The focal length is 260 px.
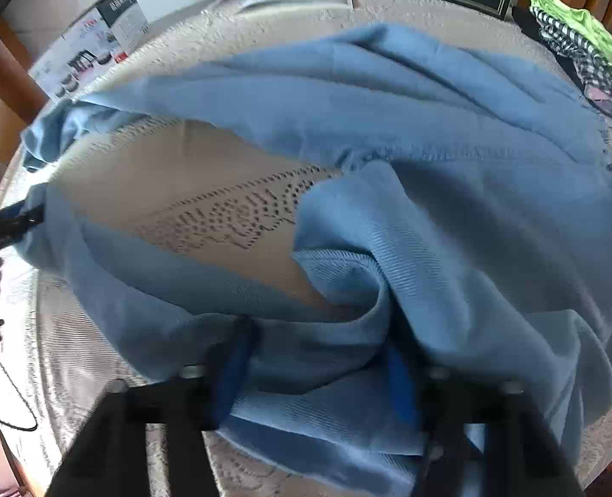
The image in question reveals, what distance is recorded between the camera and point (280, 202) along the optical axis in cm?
15.6

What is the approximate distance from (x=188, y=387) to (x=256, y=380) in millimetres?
41

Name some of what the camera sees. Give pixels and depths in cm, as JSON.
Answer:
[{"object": "blue fabric", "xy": [313, 349], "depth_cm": 10.4}]

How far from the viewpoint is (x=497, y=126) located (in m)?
0.132

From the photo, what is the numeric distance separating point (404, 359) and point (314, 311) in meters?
0.058

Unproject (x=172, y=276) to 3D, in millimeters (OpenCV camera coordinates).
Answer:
(-80, 16, 141)

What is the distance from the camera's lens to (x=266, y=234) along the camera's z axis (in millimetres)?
152

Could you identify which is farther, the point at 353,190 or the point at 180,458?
the point at 353,190

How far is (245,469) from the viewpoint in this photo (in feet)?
0.350

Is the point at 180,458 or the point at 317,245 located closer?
the point at 180,458

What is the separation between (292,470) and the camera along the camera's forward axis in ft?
0.320

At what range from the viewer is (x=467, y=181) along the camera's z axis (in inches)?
5.22

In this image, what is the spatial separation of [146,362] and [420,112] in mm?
212

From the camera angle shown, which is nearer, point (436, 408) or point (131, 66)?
point (436, 408)

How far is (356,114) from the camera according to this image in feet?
0.448

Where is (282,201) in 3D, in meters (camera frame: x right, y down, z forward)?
(-0.014, -0.029, 0.157)

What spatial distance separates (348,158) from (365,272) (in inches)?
3.08

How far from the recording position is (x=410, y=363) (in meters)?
0.079
